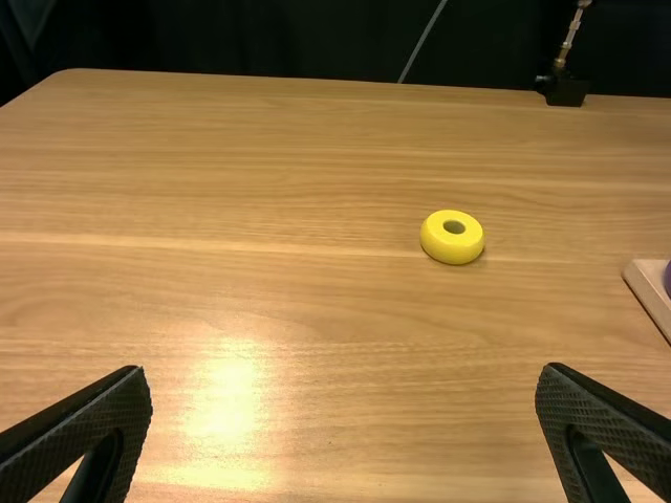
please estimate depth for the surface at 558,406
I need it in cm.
7.4 centimetres
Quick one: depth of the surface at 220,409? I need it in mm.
217 millimetres
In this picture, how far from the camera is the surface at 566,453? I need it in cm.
7.1 centimetres
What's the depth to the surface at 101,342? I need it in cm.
24.5 centimetres
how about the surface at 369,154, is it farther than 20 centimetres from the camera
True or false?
true
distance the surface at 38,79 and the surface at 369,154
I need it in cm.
54.8 centimetres
